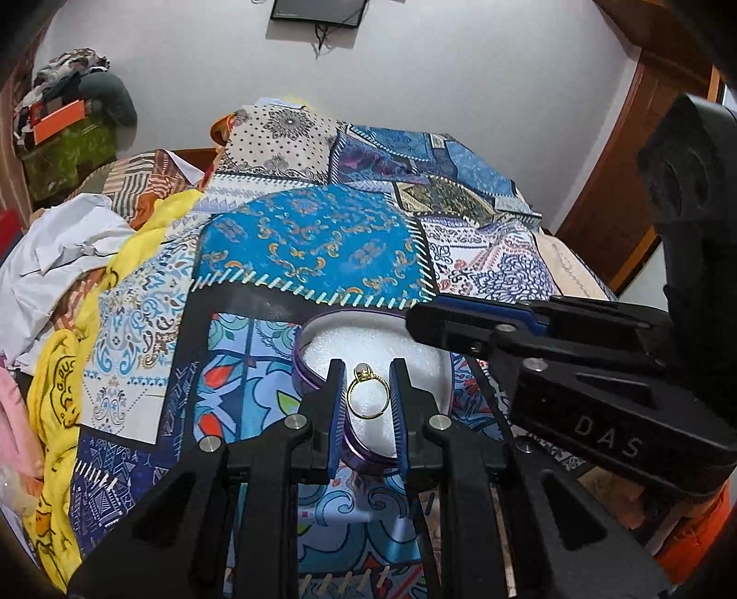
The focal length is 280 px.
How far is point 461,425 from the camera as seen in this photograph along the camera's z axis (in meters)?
0.076

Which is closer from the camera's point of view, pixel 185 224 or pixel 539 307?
pixel 539 307

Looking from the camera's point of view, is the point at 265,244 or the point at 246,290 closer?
the point at 246,290

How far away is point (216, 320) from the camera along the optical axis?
174 millimetres

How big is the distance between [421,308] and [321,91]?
141.4cm

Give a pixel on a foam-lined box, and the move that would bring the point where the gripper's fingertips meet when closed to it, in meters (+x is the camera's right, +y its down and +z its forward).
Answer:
[323, 330], offset (-0.029, -0.014, 0.047)

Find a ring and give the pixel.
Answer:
(366, 395)

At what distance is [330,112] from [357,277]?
4.294ft

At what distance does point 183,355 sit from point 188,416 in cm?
5.0

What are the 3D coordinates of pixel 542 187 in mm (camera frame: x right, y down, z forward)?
(1287, -812, 1700)

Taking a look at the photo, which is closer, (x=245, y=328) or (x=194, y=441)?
(x=194, y=441)

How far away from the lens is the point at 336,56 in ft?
3.155

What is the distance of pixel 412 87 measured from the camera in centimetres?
113.2

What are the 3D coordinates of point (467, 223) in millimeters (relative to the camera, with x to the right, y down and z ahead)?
(130, -98, 350)

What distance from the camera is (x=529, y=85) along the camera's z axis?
111.2cm

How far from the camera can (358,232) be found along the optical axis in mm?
283

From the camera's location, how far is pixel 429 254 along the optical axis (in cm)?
29.6

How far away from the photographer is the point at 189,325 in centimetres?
17.9

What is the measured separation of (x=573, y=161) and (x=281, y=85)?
6.593ft
